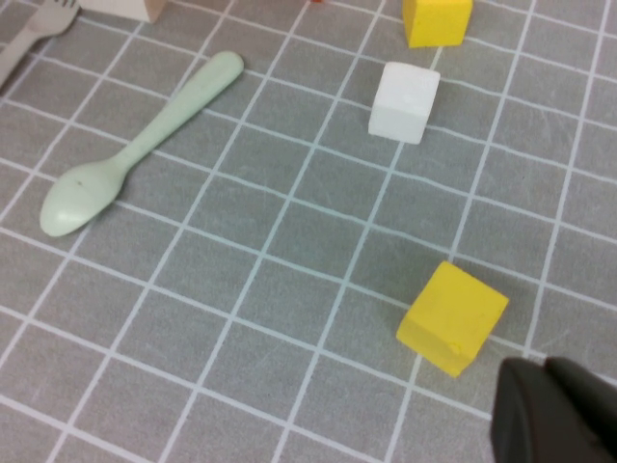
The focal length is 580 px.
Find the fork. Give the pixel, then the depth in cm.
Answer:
(30, 34), 38.5 cm

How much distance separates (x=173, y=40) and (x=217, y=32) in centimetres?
2.9

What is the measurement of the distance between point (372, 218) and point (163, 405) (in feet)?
0.480

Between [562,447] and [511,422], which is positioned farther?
[511,422]

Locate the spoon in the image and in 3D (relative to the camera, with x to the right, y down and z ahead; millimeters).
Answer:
[135, 146], at (-99, -57, 339)

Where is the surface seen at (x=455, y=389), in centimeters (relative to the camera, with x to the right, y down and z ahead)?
(7.2, 7.0, 28.4)

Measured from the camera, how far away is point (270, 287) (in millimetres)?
307

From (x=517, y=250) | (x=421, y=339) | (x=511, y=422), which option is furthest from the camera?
(x=517, y=250)

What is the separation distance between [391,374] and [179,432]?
4.12 inches

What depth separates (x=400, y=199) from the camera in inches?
13.04

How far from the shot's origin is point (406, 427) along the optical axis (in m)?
0.276

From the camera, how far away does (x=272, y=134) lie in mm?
352

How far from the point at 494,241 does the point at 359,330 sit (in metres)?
0.091

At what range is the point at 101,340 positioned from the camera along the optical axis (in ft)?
0.968

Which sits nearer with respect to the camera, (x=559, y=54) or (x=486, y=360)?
(x=486, y=360)

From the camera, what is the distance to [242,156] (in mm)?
345

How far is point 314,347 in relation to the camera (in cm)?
29.3

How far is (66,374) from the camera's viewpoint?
288 millimetres

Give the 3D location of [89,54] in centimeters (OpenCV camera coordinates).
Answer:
(-14.0, -12.2, 37.9)
